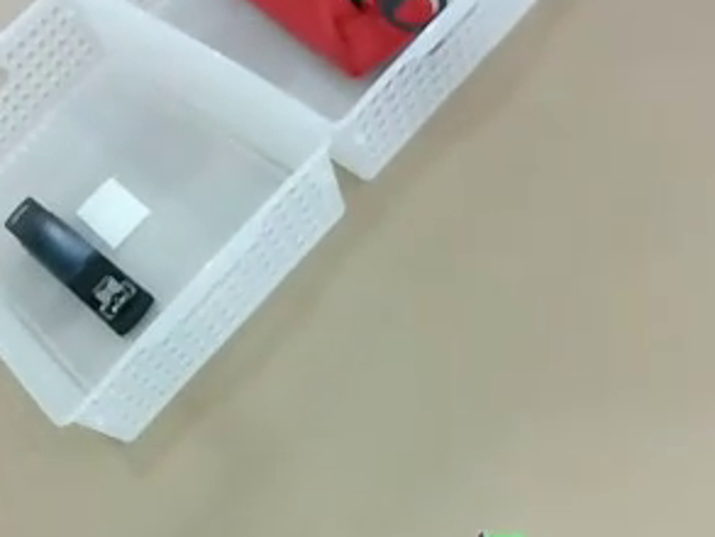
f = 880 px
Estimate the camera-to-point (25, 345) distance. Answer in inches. 20.4
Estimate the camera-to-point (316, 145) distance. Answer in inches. 19.5
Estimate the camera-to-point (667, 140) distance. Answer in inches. 19.8
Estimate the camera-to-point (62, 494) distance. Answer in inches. 19.5
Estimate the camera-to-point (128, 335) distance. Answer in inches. 21.0
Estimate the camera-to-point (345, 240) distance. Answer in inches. 20.8
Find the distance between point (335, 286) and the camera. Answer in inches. 20.3
